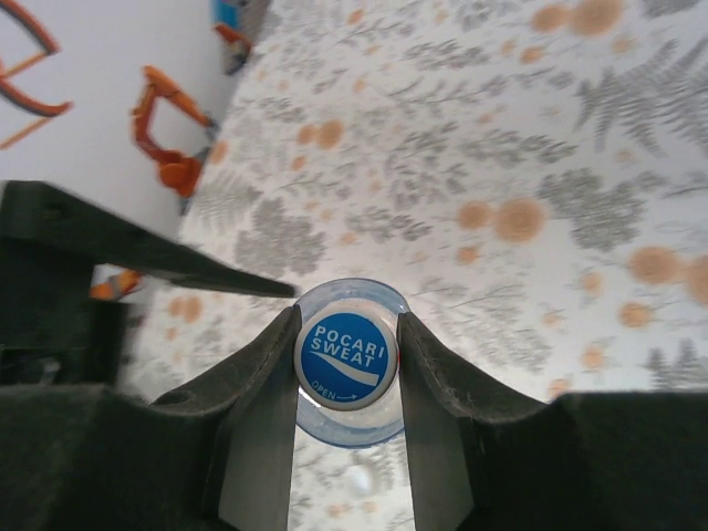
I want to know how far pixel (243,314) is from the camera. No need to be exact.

About 55 centimetres.

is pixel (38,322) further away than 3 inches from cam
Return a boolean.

True

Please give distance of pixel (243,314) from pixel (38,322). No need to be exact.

That's roughly 38 centimetres.

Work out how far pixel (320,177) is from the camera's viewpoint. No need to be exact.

53 centimetres, roughly.

